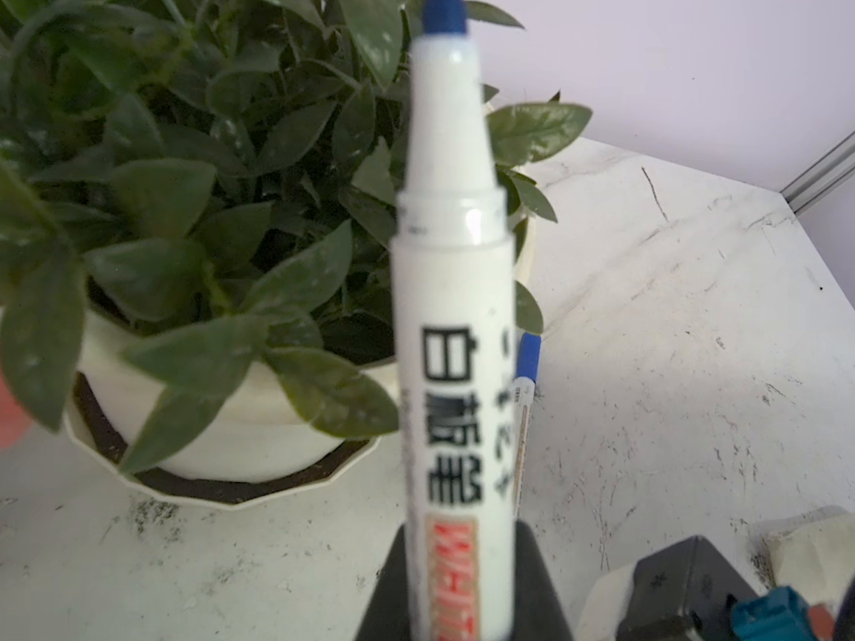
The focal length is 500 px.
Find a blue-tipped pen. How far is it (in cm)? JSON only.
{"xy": [455, 326], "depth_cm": 5.0}
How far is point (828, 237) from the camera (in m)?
0.682
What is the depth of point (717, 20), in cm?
46.8
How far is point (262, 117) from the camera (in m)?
0.127
